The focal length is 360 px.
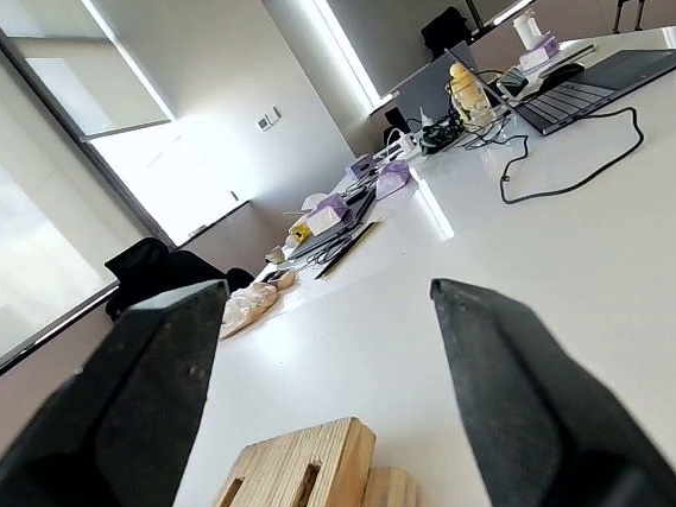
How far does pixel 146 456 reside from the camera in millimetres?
63

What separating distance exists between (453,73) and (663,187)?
0.798 meters

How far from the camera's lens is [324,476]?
0.212m

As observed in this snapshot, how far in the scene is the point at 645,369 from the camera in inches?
8.31

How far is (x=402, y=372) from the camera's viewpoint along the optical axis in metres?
0.336

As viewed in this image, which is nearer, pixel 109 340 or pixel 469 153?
pixel 109 340

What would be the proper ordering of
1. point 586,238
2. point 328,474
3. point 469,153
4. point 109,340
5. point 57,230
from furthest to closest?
point 57,230
point 469,153
point 586,238
point 328,474
point 109,340

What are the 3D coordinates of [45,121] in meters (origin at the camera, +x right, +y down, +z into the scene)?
(-1.456, -0.657, 1.824)

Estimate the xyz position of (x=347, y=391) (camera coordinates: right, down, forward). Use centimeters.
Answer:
(1.0, 13.9, 35.9)

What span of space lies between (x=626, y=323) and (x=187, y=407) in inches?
11.18

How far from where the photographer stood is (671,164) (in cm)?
36.5

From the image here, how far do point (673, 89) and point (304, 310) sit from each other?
24.98 inches

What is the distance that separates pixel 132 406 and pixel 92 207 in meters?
2.153

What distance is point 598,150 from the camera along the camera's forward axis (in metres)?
0.490

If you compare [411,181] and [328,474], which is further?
[411,181]

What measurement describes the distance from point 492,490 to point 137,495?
66 mm

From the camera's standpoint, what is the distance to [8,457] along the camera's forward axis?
0.047 m

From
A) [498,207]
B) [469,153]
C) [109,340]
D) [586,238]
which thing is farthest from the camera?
[469,153]

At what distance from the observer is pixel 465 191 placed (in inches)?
26.19

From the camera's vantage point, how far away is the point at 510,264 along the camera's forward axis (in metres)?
0.382

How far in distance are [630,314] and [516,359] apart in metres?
0.254

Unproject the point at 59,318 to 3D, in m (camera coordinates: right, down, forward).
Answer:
(-1.142, 0.269, 1.479)

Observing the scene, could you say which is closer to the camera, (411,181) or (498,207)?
(498,207)
